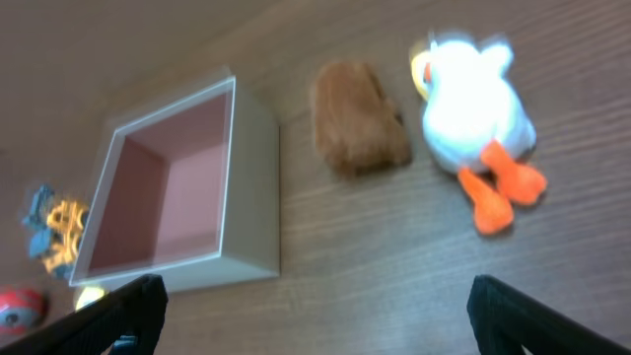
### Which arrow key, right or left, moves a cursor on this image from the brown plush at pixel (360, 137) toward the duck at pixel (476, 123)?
right

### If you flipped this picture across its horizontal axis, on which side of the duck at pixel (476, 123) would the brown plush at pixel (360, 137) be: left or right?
left

